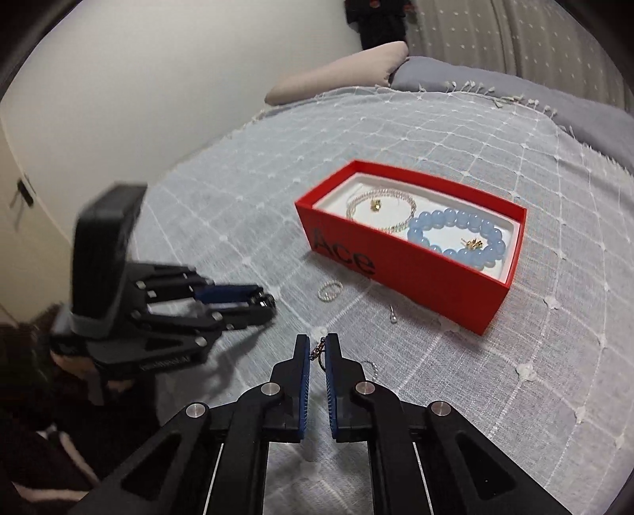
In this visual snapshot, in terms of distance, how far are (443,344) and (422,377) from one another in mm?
28

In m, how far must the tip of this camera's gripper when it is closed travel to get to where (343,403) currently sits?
0.06

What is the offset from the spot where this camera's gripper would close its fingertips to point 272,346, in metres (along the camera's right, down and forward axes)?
(-0.038, 0.017, 0.061)

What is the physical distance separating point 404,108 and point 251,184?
0.46 meters

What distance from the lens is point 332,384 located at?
83 millimetres

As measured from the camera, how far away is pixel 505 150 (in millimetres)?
281

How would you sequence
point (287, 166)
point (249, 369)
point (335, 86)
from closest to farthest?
1. point (249, 369)
2. point (287, 166)
3. point (335, 86)

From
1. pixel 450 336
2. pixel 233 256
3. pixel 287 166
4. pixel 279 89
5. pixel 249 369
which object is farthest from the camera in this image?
pixel 279 89

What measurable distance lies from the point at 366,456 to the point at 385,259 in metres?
0.13

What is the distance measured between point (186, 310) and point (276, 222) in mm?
150

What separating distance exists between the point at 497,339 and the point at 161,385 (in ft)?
0.97

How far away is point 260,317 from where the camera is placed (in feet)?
0.62

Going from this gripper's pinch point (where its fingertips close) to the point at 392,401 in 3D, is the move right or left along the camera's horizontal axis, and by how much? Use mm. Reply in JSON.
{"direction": "right", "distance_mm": 24}

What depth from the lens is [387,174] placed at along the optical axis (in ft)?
0.72

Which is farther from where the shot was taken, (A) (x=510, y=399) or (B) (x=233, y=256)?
(B) (x=233, y=256)

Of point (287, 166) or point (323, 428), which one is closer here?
point (323, 428)

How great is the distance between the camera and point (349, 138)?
0.42 meters

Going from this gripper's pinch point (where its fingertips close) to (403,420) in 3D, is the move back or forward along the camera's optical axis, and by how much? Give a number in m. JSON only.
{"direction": "back", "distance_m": 0.067}

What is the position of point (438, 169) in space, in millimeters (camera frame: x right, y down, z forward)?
(163, -149, 278)

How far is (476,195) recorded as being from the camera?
16.3 cm

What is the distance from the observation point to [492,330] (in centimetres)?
14.3

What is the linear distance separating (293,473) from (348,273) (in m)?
0.17

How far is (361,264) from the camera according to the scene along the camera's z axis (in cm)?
19.9

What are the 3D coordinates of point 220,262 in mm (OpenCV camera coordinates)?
(-119, -21, 283)

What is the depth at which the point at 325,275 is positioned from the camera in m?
0.22

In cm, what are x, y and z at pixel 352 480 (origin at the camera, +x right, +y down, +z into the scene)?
(2.1, 12.1, 11.0)

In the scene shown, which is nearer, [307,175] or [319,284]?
[319,284]
